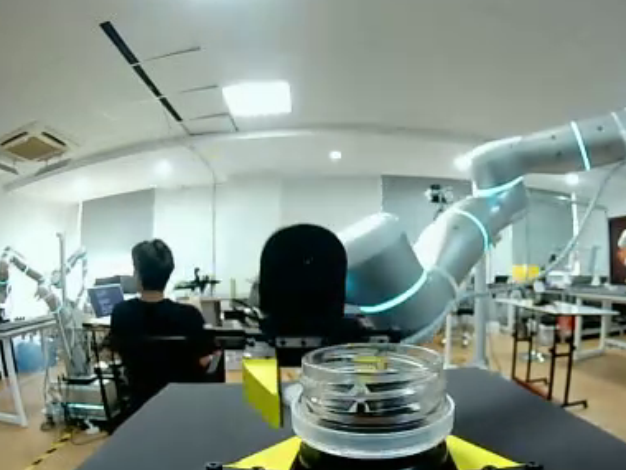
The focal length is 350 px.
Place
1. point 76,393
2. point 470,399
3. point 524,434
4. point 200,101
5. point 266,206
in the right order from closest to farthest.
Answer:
point 524,434 < point 470,399 < point 76,393 < point 200,101 < point 266,206

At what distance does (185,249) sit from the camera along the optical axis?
401.4 centimetres

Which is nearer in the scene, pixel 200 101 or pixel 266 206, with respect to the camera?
pixel 200 101

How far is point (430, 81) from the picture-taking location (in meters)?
2.252

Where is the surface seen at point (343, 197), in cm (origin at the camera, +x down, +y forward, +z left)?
(-44.0, 402.1, -34.2)

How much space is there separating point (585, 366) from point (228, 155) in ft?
14.478

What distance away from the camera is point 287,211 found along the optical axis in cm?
401.8

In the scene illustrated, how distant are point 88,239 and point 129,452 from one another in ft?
15.347

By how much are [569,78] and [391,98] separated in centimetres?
136.4

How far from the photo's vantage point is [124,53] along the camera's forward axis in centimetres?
175.9

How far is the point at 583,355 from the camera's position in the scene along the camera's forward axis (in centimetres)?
297.4

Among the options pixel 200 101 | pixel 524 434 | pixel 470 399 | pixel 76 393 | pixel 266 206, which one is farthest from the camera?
pixel 266 206

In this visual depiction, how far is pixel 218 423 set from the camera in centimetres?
45.1

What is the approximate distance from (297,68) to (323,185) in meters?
1.968

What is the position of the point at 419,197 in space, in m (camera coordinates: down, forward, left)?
(-0.463, 3.908, -1.207)

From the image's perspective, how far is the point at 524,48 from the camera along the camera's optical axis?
1.673 m

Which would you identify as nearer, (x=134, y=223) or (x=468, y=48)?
(x=468, y=48)

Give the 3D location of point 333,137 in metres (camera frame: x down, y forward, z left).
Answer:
(-0.882, 3.075, -0.163)

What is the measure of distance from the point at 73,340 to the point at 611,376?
186.87 inches

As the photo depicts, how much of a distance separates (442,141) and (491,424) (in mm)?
3027

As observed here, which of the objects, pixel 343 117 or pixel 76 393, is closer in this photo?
pixel 76 393

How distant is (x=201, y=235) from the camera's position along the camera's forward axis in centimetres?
402.7

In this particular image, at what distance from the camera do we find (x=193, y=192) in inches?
161.37
